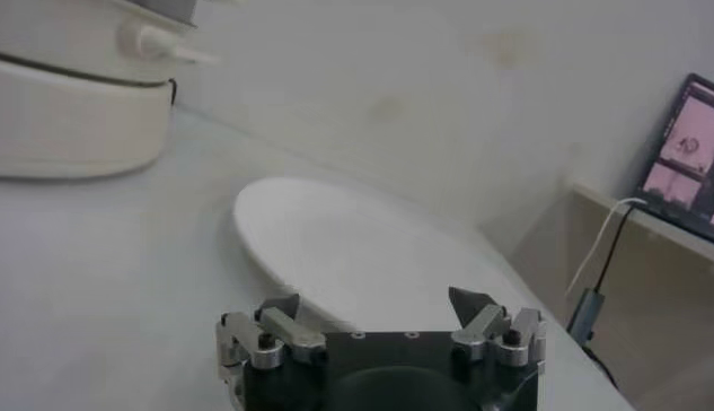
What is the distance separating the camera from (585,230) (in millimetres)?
772

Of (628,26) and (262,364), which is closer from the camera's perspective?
(262,364)

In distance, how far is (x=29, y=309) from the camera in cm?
18.9

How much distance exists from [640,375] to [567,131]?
2.037 ft

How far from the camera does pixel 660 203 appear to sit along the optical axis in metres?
0.709

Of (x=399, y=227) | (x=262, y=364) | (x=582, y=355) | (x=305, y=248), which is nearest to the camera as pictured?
(x=262, y=364)

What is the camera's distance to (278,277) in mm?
258

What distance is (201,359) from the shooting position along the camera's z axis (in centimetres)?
20.2

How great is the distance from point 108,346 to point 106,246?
9.4 cm

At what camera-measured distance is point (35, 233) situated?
9.53 inches

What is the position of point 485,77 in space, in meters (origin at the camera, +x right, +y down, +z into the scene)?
(0.233, -0.231, 0.672)

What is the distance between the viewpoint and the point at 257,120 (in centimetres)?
67.2

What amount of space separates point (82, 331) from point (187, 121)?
1.608ft

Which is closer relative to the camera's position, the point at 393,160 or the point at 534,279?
the point at 393,160

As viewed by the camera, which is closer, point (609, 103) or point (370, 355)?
point (370, 355)

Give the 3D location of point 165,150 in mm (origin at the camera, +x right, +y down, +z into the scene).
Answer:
(-238, -68, 462)

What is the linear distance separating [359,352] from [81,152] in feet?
0.936

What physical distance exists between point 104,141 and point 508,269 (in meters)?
0.539

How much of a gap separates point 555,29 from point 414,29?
25.3 centimetres

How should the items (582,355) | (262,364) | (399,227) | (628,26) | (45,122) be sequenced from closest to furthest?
(262,364) → (45,122) → (582,355) → (399,227) → (628,26)

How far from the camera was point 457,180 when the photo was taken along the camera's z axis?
726 millimetres

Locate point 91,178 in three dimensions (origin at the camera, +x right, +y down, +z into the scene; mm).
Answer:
(-237, -24, 331)

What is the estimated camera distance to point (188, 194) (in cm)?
37.8
